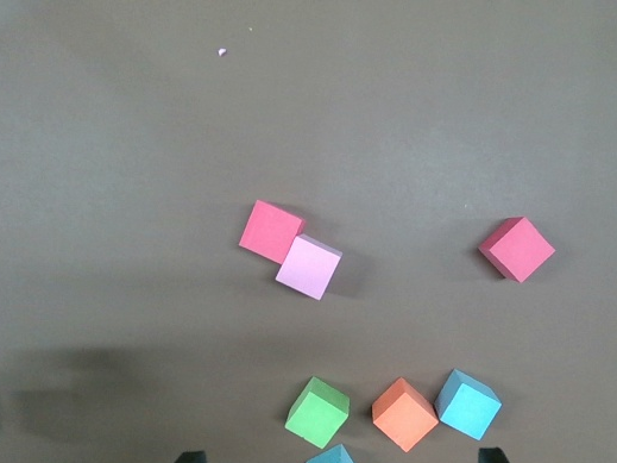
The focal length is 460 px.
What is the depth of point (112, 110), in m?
0.584
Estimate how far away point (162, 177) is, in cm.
59.7
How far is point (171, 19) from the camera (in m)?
0.569
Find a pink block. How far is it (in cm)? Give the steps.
Position in the image: (516, 249)
Opposite edges: (497, 268), (536, 229)
Size in the image = sqrt((536 - 497)^2 + (268 - 229)^2) = 55 px
Actual size ≈ 6.5 cm
Depth = focal length * actual size / size in the image = 460 * 6.5 / 55 = 54.4 cm
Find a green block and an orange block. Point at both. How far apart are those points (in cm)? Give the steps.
Green block: at (318, 413), depth ≈ 58.9 cm
Orange block: at (402, 413), depth ≈ 59.2 cm
Offset in the image plane ≈ 10.8 cm
Depth offset = 59.2 - 58.9 = 0.3 cm
Distance = sqrt(offset in the image plane^2 + depth offset^2) = sqrt(10.8^2 + 0.3^2) = 10.8 cm
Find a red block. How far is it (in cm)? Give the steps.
Position in the image: (272, 229)
Opposite edges: (261, 254), (281, 210)
Size in the image = sqrt((281 - 261)^2 + (254 - 210)^2) = 48 px
Actual size ≈ 5.9 cm
Depth = focal length * actual size / size in the image = 460 * 5.9 / 48 = 56.5 cm
